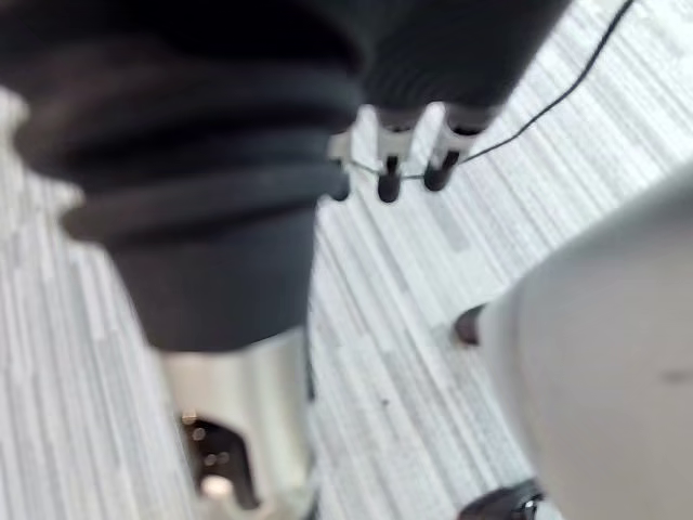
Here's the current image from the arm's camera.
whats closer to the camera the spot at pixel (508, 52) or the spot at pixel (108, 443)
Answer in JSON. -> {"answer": "spot at pixel (508, 52)"}
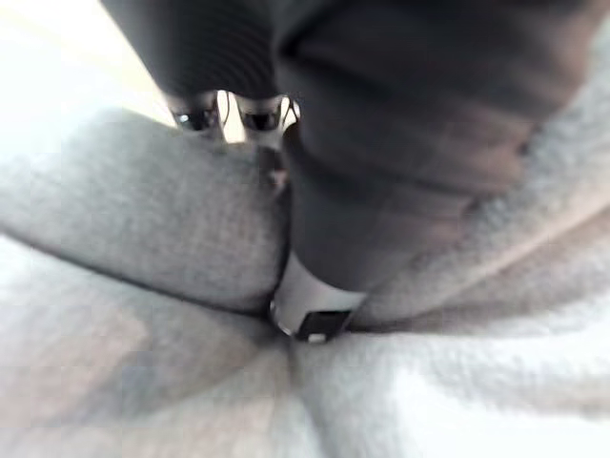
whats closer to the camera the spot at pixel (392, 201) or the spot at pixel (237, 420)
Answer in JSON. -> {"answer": "spot at pixel (392, 201)"}
